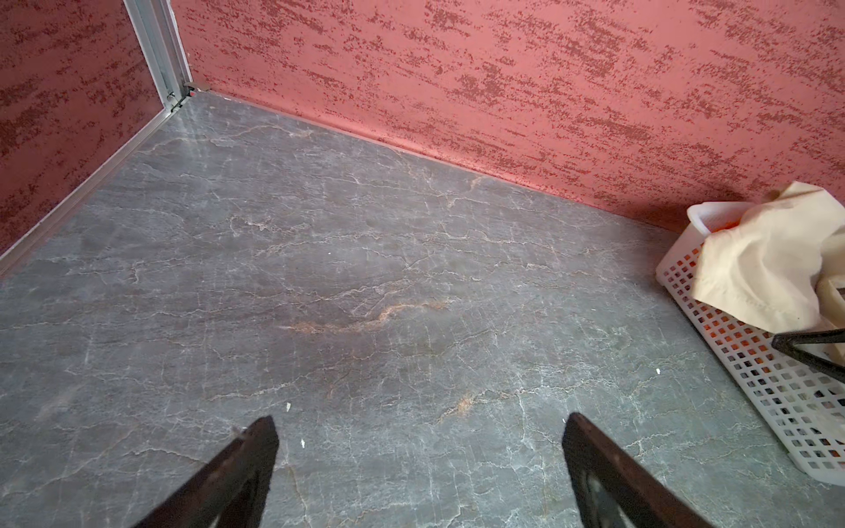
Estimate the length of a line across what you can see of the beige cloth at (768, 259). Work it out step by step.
True size ≈ 14.1 cm
Edge pixels: (768, 202), (768, 330)
Size in the image = 330 - 202 = 128 px
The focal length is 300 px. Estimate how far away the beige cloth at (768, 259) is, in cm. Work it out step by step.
Distance from the camera = focal length · true size / size in the image = 300 · 14.1 / 128 = 33.0 cm
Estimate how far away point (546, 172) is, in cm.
52.8
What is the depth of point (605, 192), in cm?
55.2
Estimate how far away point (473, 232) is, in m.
0.418
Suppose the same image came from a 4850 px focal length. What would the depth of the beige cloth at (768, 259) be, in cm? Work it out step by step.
Distance from the camera = focal length · true size / size in the image = 4850 · 14.1 / 128 = 534.3 cm
